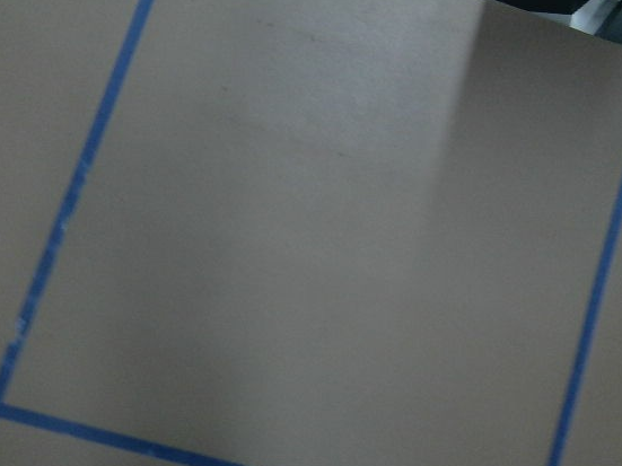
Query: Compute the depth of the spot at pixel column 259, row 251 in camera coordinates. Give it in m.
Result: About 0.382m.
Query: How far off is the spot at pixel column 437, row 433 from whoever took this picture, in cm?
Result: About 38.2cm.
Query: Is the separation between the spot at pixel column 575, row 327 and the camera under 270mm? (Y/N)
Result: N.
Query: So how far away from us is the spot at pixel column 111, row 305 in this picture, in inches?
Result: About 14.6in.
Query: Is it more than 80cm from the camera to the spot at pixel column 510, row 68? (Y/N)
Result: N.
